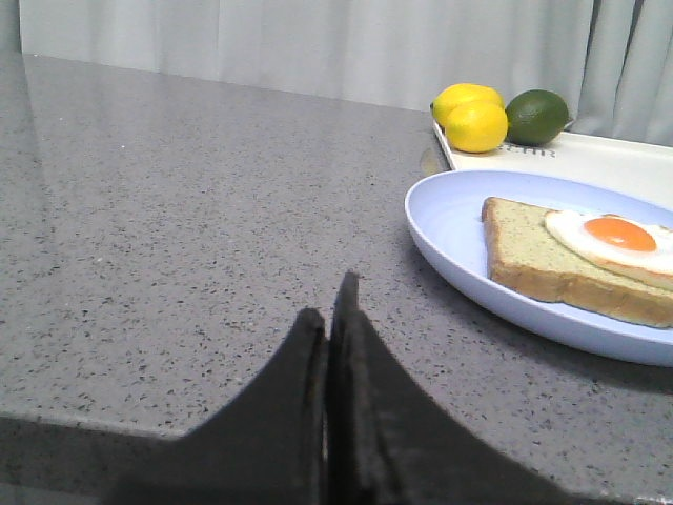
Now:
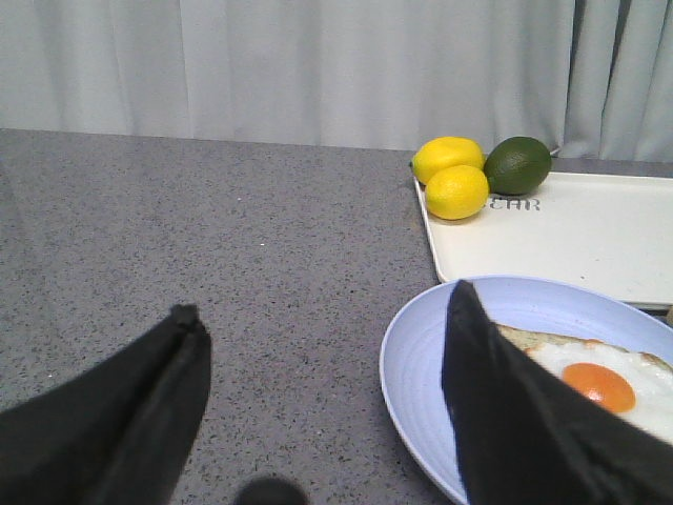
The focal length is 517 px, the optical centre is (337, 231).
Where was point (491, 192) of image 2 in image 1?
[509, 136]
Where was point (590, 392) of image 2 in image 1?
[613, 237]
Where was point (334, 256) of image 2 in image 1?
[355, 163]
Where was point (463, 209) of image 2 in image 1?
[482, 139]
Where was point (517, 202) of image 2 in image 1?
[533, 150]
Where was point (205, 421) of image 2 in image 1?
[230, 242]
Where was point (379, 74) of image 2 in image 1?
[405, 31]
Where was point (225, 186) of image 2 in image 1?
[249, 113]
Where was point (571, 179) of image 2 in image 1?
[584, 141]
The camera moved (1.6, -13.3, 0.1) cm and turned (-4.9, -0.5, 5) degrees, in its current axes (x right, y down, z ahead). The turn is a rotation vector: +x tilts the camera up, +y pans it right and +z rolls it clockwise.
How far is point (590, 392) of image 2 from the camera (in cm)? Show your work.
Match in image 1: (613, 237)
Lens distortion: small
Corrected for the turn = (613, 237) rotated by (4.9, 0.5, -5) degrees = (618, 168)
Disparity in y = 168 - 392 = -224 px
Pixels from centre = 168 - 231 = -63 px
Depth = (focal length * move down - pixels from centre * move ahead) / disparity = (517 * (-13.3) - (-63) * 0.1) / (-224) = (-6876.1 - (-6.3)) / (-224) = -6869.8 / (-224) = 30.7 cm
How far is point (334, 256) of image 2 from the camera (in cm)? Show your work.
Match in image 1: (355, 163)
Lens distortion: small
Corrected for the turn = (355, 163) rotated by (4.9, 0.5, -5) degrees = (352, 116)
Disparity in y = 116 - 256 = -140 px
Pixels from centre = 116 - 231 = -115 px
Depth = (focal length * move down - pixels from centre * move ahead) / disparity = (517 * (-13.3) - (-115) * 0.1) / (-140) = (-6876.1 - (-11.5)) / (-140) = -6864.6 / (-140) = 49.0 cm
